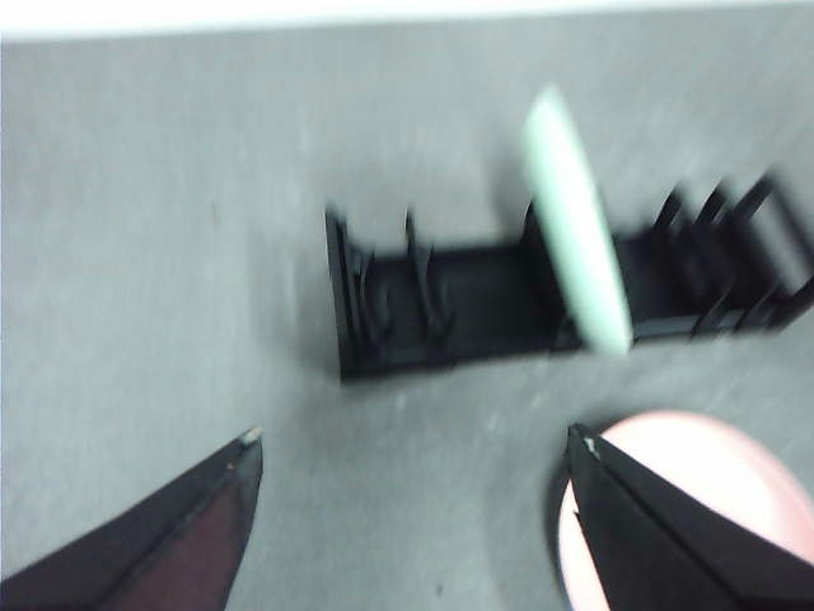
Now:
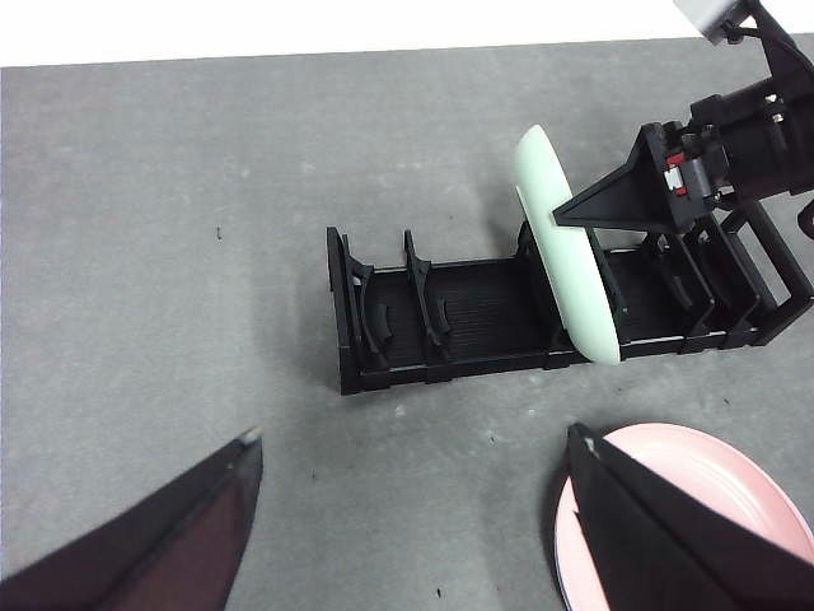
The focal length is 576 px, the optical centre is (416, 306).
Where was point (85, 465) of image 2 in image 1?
[79, 457]
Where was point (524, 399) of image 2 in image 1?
[529, 389]
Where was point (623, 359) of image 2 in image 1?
[632, 348]
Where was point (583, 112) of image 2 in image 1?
[595, 84]
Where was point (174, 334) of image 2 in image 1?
[169, 321]
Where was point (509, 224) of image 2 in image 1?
[517, 204]
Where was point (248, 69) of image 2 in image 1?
[244, 40]
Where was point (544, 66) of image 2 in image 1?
[556, 35]
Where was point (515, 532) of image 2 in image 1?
[518, 527]
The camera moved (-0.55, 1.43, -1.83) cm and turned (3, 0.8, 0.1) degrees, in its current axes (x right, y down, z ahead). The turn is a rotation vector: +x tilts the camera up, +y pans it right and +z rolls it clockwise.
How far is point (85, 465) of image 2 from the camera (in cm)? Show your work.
In image 1: (79, 457)
Lens distortion: small
Without the rotation = (79, 457) rotated by (-3, -0.8, -0.1) degrees = (63, 492)
Shift in y = 492 - 465 = 27 px
Pixels from centre = 492 - 306 = 186 px
Depth = (focal length * move down - pixels from centre * move ahead) / shift = (576 * 1.43 - 186 * (-1.83)) / 27 = (823.68 - (-340.38)) / 27 = 1164.06 / 27 = 43.1 cm
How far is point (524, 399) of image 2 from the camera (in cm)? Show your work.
In image 1: (529, 389)
Lens distortion: small
Without the rotation = (529, 389) rotated by (-3, -0.8, -0.1) degrees = (522, 420)
Shift in y = 420 - 399 = 21 px
Pixels from centre = 420 - 306 = 114 px
Depth = (focal length * move down - pixels from centre * move ahead) / shift = (576 * 1.43 - 114 * (-1.83)) / 21 = (823.68 - (-208.62)) / 21 = 1032.3 / 21 = 49.2 cm
